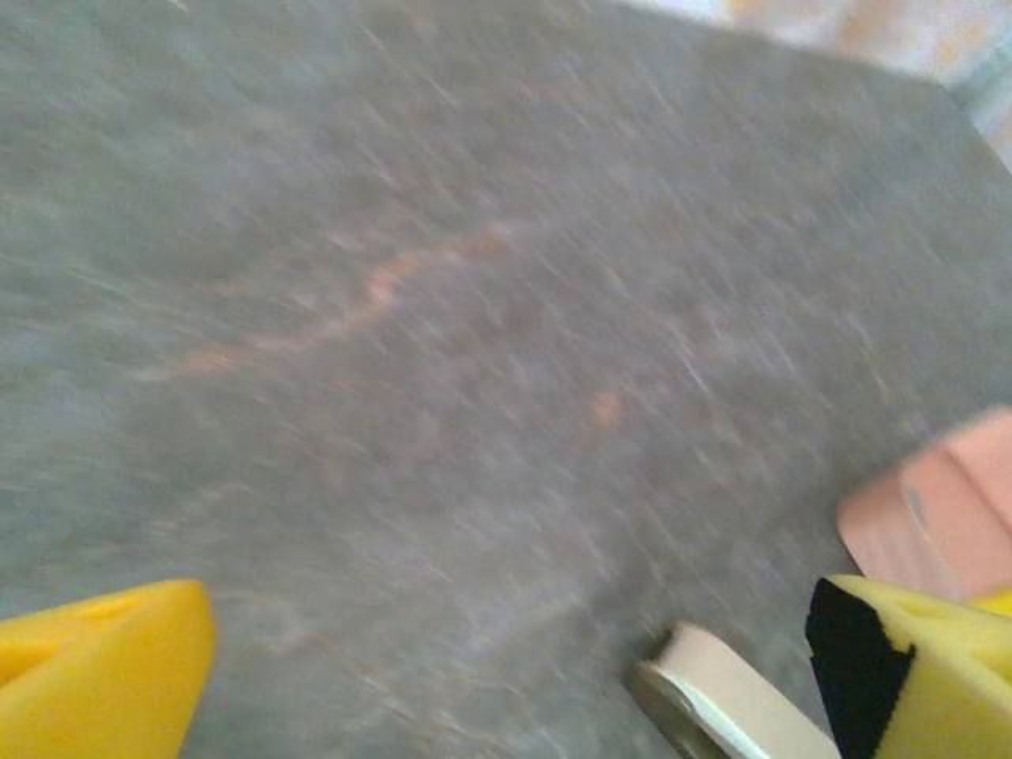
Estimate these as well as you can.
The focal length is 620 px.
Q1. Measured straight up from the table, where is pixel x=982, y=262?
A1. 0.0 centimetres.

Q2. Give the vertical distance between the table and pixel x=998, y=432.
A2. 3.7 centimetres.

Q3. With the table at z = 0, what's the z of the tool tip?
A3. 12.5 centimetres.

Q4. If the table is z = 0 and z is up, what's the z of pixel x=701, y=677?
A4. 2.9 centimetres.

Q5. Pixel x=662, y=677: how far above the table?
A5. 2.0 centimetres.

